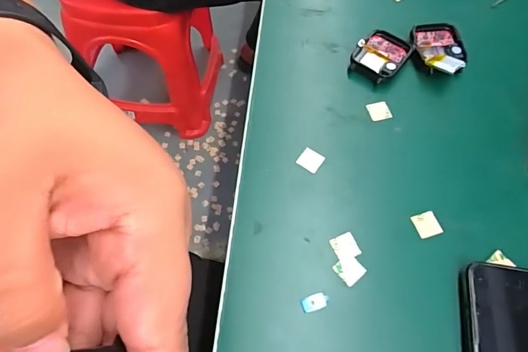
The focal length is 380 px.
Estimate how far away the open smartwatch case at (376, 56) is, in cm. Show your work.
Edges: (355, 45), (401, 68)
Actual size ~ 4.1 cm
Apparent size = sqrt((401 - 355)**2 + (68 - 45)**2) = 51 px
Distance from the camera = focal length * actual size / apparent size = 380 * 4.1 / 51 = 30.5 cm
